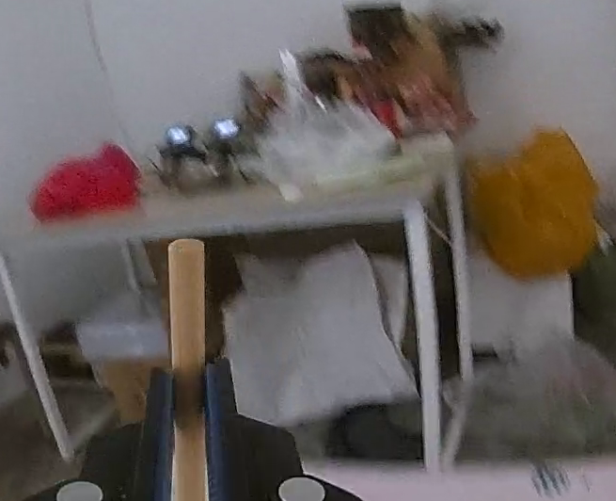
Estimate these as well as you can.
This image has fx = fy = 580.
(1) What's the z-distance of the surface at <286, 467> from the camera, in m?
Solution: About 0.09 m
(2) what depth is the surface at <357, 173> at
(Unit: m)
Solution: About 1.07 m
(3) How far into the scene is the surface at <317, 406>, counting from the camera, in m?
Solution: About 1.63 m
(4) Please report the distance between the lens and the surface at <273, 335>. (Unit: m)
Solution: About 1.59 m
